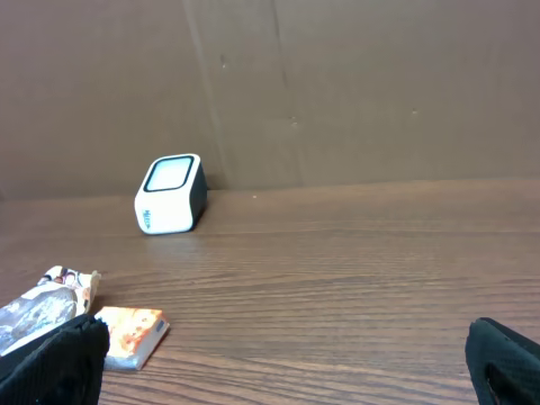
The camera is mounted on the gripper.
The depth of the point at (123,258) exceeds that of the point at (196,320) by fifteen centimetres.
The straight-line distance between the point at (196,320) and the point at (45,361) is thirty-two centimetres.
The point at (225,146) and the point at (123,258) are twenty-six centimetres apart.
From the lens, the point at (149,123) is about seventy centimetres away.
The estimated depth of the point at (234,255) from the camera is forty-eight centimetres.
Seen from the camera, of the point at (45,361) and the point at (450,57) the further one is the point at (450,57).
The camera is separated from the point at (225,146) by sixty-seven centimetres.
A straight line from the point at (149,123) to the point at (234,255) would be thirty-five centimetres long.
